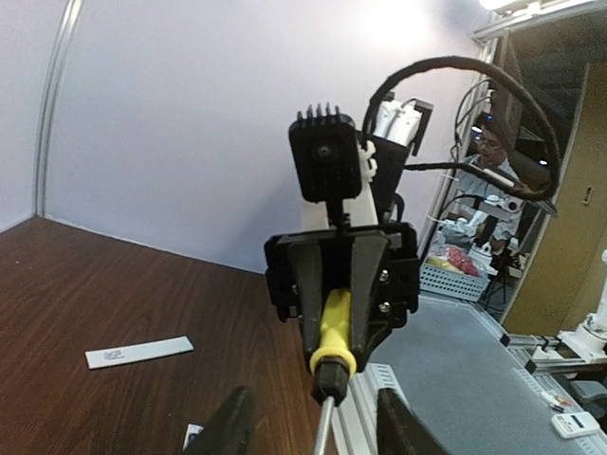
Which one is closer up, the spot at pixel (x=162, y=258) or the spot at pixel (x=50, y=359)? spot at pixel (x=50, y=359)
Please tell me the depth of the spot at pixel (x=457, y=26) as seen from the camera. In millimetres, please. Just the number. 625
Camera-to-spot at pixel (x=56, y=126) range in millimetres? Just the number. 598
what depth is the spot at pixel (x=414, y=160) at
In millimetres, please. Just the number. 724
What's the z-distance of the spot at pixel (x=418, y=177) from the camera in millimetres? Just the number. 749
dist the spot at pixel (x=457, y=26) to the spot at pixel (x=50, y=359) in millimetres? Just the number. 1029
